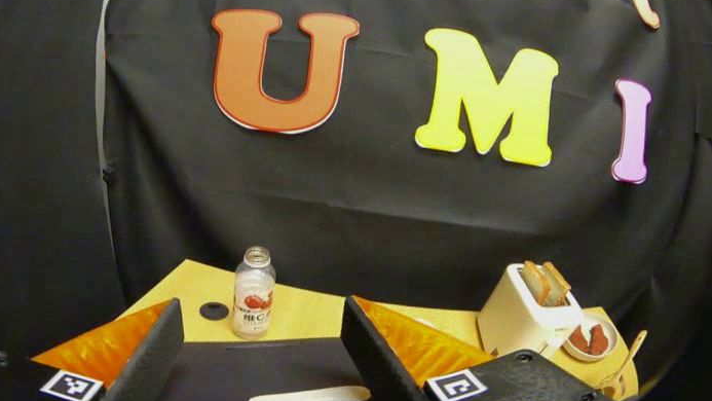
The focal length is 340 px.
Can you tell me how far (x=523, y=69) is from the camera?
56.5 cm

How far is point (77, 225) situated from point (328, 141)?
0.650 metres

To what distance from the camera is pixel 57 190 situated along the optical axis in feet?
1.683

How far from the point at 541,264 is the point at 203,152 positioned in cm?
79.6

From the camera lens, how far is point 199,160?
1.944 ft

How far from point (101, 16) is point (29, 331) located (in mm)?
940

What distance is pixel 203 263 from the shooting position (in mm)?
689

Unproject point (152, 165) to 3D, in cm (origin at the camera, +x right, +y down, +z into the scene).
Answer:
(-42.6, -8.0, 59.3)

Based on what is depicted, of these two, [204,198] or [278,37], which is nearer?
[278,37]

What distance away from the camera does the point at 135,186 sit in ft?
1.979

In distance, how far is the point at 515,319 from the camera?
0.444 metres

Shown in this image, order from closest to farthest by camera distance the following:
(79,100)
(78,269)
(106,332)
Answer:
(106,332), (79,100), (78,269)

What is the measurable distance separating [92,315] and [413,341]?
0.995m

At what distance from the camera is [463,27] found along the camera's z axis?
0.540 meters

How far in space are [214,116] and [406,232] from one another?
18.09 inches

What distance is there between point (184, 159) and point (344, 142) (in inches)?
12.74

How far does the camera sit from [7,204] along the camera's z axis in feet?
1.284

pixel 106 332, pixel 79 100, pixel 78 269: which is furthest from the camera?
pixel 78 269

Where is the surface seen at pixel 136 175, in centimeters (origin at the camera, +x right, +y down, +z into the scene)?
(-47.1, -5.4, 59.3)

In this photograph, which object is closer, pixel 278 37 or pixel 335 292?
pixel 278 37

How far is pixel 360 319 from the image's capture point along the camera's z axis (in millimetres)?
125

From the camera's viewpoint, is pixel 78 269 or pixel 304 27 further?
pixel 78 269

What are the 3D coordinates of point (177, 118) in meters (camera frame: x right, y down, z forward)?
(-0.348, -0.182, 0.558)
